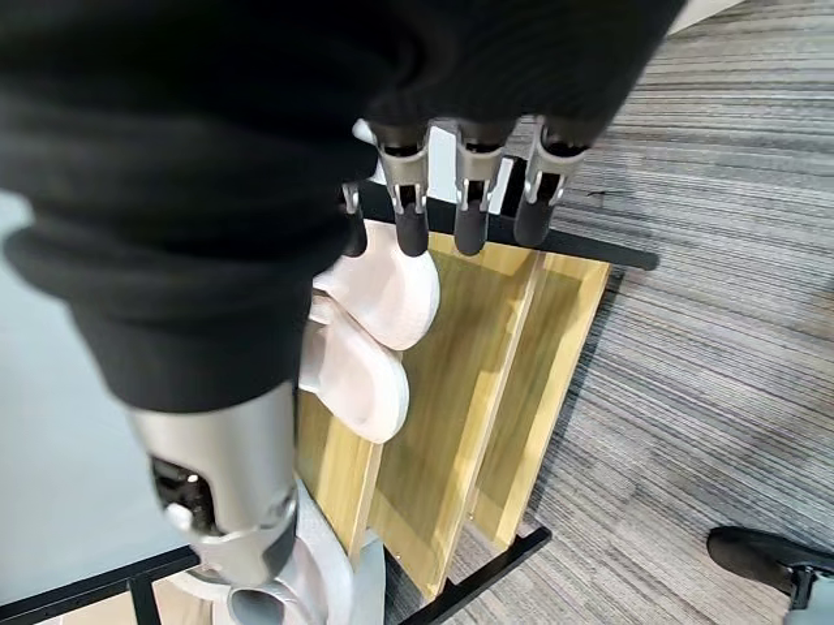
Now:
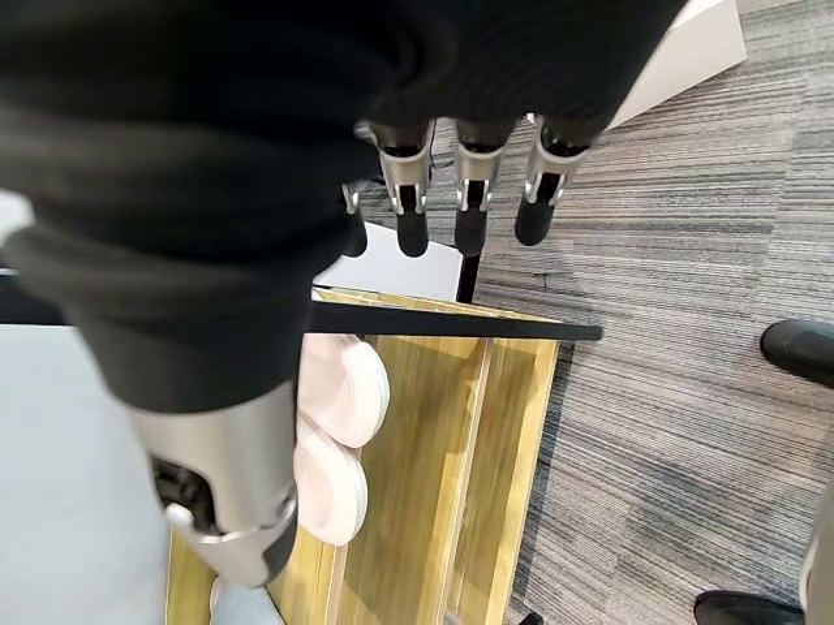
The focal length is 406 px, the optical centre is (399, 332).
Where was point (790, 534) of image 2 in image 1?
[824, 481]
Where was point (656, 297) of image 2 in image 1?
[727, 224]
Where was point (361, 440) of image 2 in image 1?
[406, 343]
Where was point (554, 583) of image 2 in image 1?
[567, 503]
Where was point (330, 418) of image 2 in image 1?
[374, 318]
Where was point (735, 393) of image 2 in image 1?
[797, 336]
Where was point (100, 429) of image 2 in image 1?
hidden
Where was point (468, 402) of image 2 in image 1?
[508, 322]
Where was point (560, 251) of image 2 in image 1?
[624, 167]
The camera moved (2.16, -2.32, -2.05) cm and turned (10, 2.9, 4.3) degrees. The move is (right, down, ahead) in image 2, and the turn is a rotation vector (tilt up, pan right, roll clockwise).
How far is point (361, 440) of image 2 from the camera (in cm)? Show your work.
In image 1: (406, 343)
Lens distortion: small
Corrected for the turn = (406, 343) rotated by (-10, -2.9, -4.3) degrees = (389, 415)
Parallax in x = 389 - 361 = 28 px
Pixels from centre = 389 - 399 = -10 px
Depth = (focal length · move right - pixels from centre · move ahead) / parallax = (406 · 2.16 - (-10) · (-2.05)) / 28 = (876.96 - 20.5) / 28 = 856.46 / 28 = 30.6 cm
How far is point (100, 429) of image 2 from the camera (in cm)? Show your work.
In image 1: hidden, so can't triangulate
Depth by eye ≈ 40.6 cm
